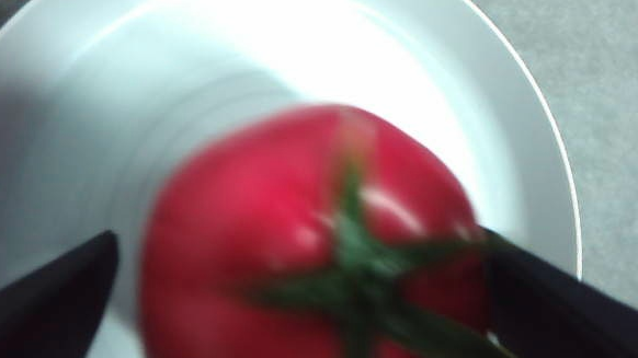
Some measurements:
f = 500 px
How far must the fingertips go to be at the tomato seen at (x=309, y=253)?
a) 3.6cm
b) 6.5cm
a
